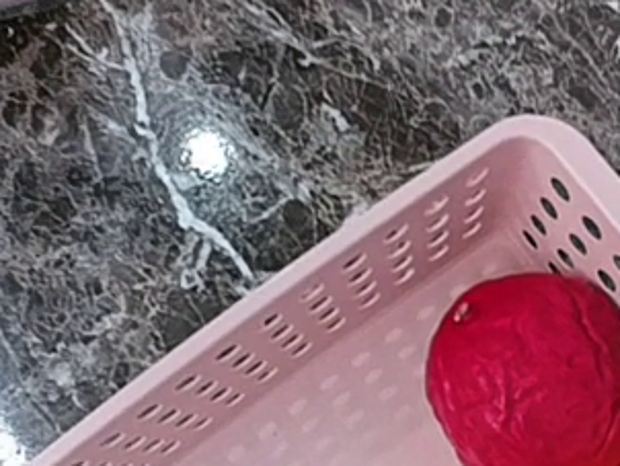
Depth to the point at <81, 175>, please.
Approximately 30.6 centimetres.
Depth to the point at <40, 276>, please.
Approximately 29.5 centimetres.
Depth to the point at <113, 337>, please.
Approximately 28.1 centimetres.
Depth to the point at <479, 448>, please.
Approximately 19.3 centimetres.
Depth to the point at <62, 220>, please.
Approximately 30.1 centimetres.
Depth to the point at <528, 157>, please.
Approximately 20.1 centimetres.
